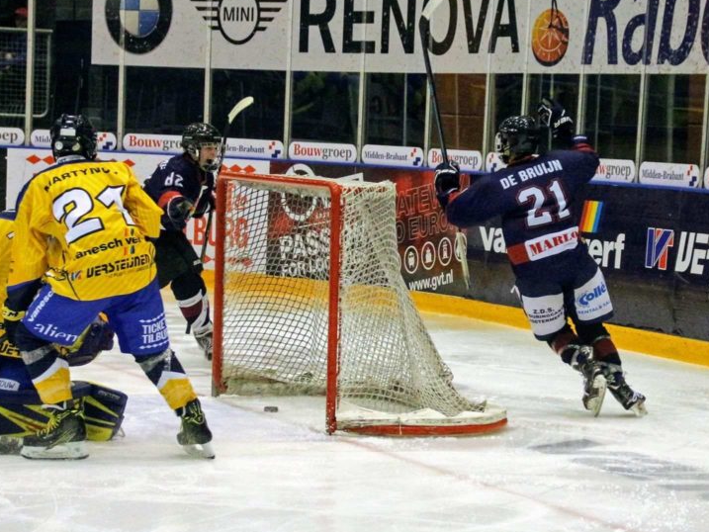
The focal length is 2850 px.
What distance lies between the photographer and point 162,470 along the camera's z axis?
947 centimetres

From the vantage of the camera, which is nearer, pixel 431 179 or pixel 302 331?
pixel 302 331

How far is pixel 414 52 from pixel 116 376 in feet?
23.0

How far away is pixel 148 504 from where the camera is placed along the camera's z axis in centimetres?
853

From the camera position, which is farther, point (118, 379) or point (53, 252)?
point (118, 379)

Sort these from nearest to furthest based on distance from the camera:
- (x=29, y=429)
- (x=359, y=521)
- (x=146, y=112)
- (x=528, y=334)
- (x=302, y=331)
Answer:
(x=359, y=521) < (x=29, y=429) < (x=302, y=331) < (x=528, y=334) < (x=146, y=112)

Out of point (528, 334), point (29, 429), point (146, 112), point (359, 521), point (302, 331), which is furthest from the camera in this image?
point (146, 112)

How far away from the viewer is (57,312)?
30.1ft

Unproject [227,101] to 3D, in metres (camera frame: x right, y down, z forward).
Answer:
(-0.94, -1.23, 21.26)

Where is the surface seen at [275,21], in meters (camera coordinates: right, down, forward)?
(-0.58, -1.79, 20.90)

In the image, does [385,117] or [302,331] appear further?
[385,117]

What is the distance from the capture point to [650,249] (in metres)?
16.1

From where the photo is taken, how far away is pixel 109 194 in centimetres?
932

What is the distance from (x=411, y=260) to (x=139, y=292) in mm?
10235

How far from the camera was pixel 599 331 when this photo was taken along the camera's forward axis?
12.1m

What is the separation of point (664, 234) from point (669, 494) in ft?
22.0

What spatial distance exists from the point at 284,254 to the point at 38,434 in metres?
3.86

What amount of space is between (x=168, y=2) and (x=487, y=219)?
10006 mm

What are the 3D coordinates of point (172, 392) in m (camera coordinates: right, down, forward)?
(-0.61, 0.42, 9.55)

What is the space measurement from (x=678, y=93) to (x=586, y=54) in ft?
3.89

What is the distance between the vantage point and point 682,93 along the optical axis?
655 inches

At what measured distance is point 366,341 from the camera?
11470mm

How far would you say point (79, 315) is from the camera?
9199 millimetres
